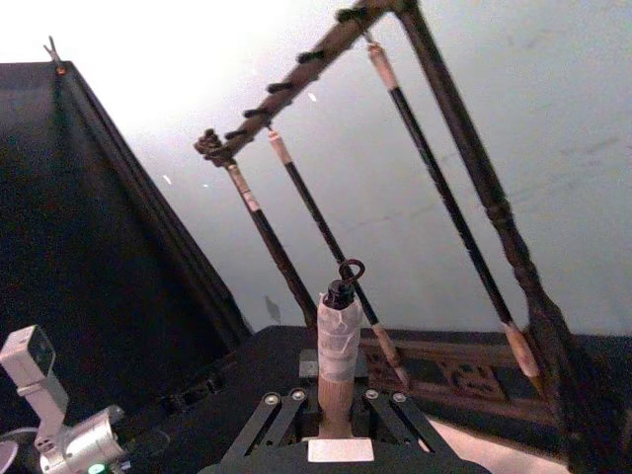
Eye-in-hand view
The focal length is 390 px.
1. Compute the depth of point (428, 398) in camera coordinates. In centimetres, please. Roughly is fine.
Roughly 34 centimetres from the viewpoint.
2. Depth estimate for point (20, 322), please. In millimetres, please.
Roughly 835 millimetres.
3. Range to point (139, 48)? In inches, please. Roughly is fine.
Maybe 30 inches.
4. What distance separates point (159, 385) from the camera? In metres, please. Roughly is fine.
0.96 metres, roughly.
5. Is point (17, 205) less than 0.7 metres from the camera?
No
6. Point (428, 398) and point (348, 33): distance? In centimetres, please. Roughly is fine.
About 30 centimetres, straight-line.
